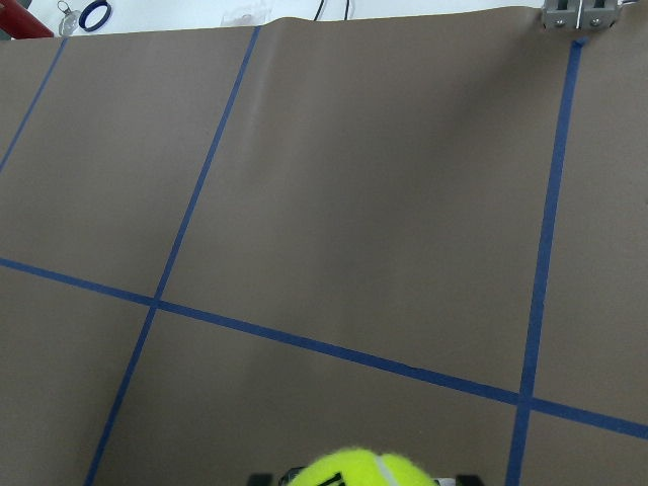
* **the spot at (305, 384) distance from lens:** 449mm
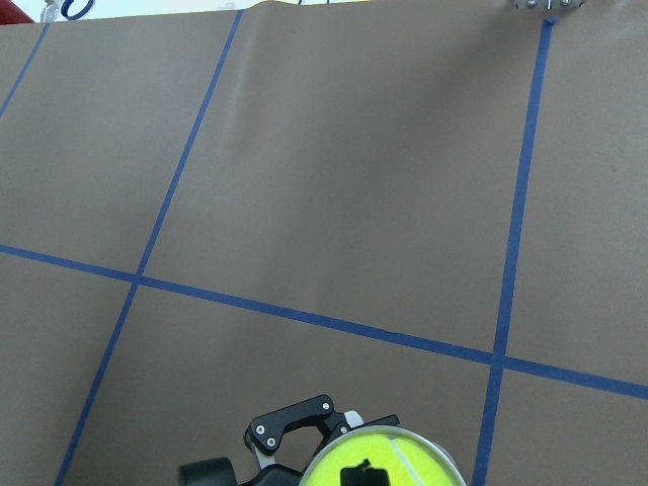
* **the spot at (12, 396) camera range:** 547mm
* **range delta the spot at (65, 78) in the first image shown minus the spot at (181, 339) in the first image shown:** 251mm
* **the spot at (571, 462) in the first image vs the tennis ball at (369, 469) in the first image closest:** the tennis ball at (369, 469) in the first image
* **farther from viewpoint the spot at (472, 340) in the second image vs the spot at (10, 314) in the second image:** the spot at (10, 314) in the second image
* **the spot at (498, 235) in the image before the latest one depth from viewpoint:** 432mm
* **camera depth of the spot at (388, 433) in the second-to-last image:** 407mm
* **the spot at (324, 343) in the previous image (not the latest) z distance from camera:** 456mm
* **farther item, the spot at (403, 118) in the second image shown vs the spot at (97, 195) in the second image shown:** the spot at (97, 195) in the second image shown
